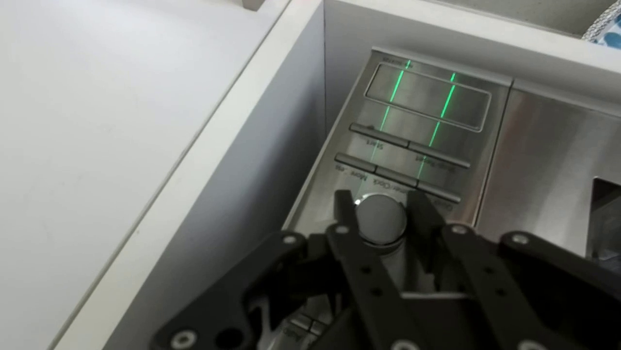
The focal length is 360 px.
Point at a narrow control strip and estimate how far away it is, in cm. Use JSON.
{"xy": [356, 128], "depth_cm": 20.9}
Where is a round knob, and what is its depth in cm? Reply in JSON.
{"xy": [380, 212], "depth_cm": 17.0}
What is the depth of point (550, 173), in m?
0.192
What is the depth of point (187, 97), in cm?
21.0
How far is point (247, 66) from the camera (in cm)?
22.0
